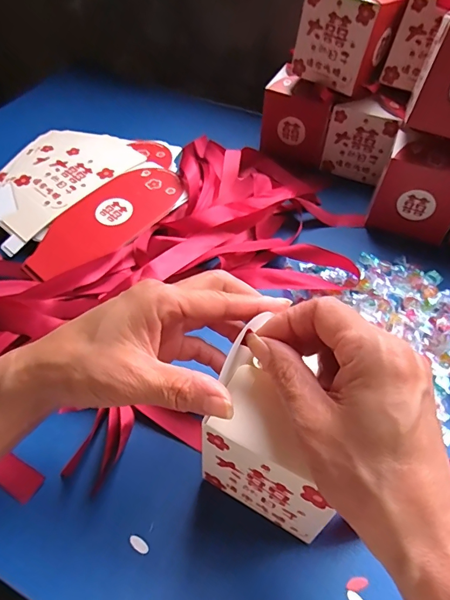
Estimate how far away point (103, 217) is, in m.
0.399
